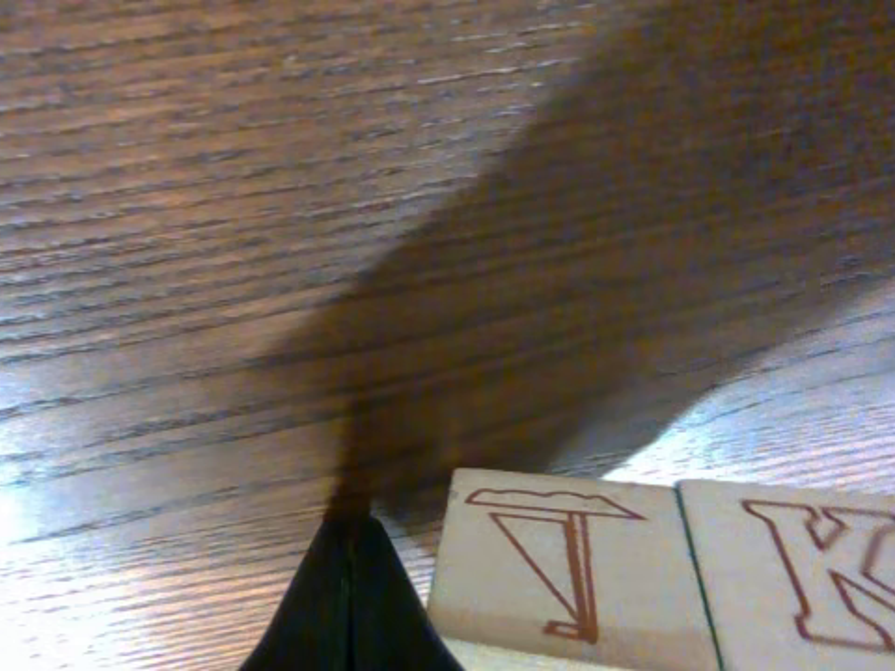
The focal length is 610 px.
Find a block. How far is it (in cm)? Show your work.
Pixel: (564, 578)
Edges: (439, 556), (695, 583)
Apparent size = sqrt((695 - 439)^2 + (583 - 556)^2) = 257 px
Real size ≈ 3.1 cm
Distance from the camera = focal length * real size / apparent size = 610 * 3.1 / 257 = 7.4 cm
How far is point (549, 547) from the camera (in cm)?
7.8
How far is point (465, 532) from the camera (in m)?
0.081
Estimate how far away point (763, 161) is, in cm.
8.0
